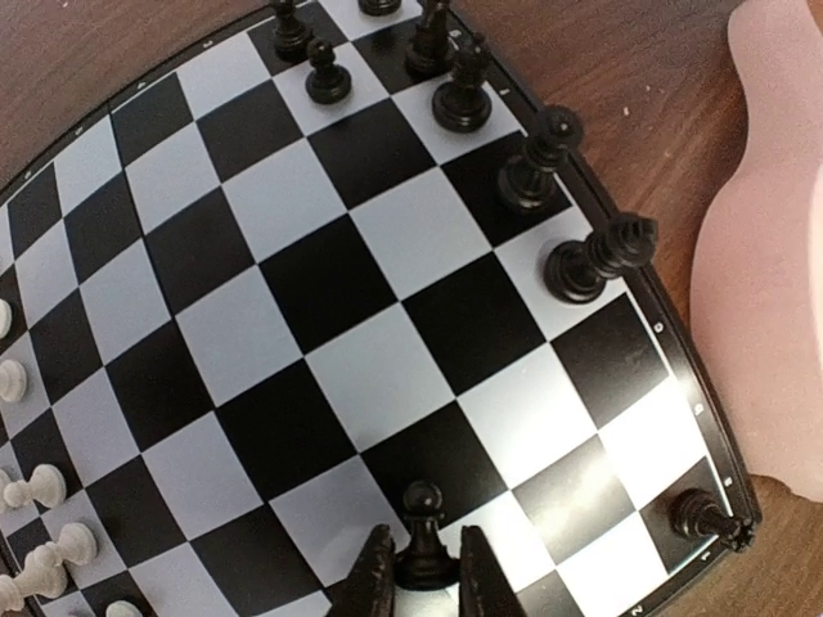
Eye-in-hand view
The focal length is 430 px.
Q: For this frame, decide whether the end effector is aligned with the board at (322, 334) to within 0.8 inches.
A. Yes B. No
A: B
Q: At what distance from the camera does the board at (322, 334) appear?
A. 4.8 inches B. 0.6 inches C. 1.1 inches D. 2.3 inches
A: A
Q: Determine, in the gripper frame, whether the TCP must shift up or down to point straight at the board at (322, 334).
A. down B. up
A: B
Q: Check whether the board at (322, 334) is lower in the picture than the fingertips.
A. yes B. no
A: B
